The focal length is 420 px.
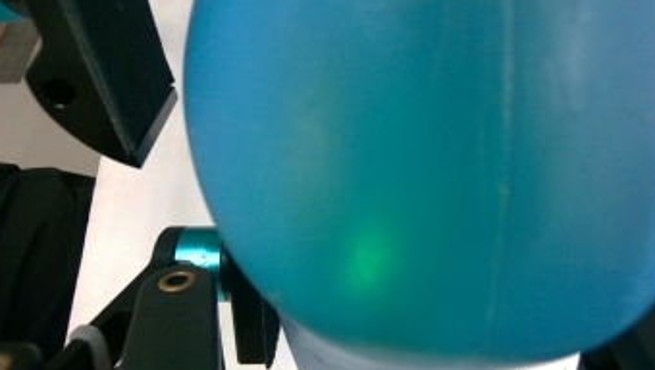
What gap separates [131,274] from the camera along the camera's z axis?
25.7 cm

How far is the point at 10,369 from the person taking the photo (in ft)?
0.180

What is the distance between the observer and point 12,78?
1.297 meters

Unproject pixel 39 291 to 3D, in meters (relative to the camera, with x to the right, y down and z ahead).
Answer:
(-0.252, 0.094, 0.371)

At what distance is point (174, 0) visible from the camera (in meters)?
0.395

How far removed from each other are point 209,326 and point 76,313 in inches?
8.92

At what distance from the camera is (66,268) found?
38.0cm

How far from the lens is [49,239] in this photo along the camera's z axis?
1.284ft

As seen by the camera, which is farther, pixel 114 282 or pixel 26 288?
pixel 26 288

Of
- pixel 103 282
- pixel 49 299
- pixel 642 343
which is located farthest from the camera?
pixel 49 299

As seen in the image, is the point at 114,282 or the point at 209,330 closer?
the point at 209,330

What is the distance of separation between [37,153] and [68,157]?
0.088 meters

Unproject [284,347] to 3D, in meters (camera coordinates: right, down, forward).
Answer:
(-0.024, 0.090, 0.234)

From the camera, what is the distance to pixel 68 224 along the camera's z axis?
0.400 m

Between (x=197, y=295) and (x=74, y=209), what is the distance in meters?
0.408

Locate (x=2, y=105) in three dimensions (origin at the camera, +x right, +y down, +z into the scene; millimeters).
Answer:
(-949, -235, 1236)

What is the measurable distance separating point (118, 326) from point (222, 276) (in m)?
0.021

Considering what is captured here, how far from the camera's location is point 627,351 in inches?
2.31

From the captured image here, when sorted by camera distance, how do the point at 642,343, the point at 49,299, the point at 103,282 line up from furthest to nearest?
1. the point at 49,299
2. the point at 103,282
3. the point at 642,343

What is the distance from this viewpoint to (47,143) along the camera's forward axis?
116.0cm

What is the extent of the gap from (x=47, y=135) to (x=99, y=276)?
1.135m

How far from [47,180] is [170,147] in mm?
215
